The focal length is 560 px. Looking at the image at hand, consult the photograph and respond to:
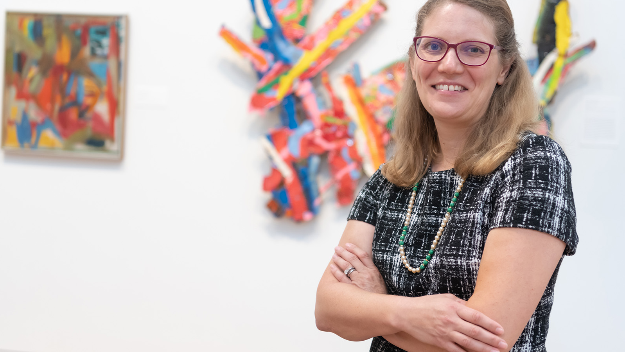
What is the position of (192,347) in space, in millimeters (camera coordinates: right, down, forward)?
(-594, 845, 2800)

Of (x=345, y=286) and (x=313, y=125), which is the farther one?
(x=313, y=125)

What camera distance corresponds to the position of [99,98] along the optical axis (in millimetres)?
2799

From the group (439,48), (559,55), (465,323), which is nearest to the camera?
(465,323)

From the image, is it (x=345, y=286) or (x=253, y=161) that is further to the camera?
(x=253, y=161)

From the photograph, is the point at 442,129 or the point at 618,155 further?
the point at 618,155

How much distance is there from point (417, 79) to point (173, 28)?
6.09 feet

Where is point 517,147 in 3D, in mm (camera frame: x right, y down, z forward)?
(403, -57, 1100)

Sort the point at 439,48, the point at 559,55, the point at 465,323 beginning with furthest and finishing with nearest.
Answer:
1. the point at 559,55
2. the point at 439,48
3. the point at 465,323

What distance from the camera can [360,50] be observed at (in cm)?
262

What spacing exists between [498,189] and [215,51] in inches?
77.3

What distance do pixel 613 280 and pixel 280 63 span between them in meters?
1.79

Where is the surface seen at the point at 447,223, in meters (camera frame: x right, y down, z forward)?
(0.28, 0.10, 1.16)

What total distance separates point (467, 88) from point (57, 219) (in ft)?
7.90

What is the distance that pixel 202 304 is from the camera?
2.79 m

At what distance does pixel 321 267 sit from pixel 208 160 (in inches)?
29.8

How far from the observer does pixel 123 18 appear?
9.09 ft

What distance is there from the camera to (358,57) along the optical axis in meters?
2.62

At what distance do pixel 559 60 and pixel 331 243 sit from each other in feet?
4.28

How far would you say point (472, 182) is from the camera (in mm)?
1156

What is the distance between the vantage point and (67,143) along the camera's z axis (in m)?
2.84

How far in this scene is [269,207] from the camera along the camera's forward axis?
8.69 ft

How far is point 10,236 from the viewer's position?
9.65ft
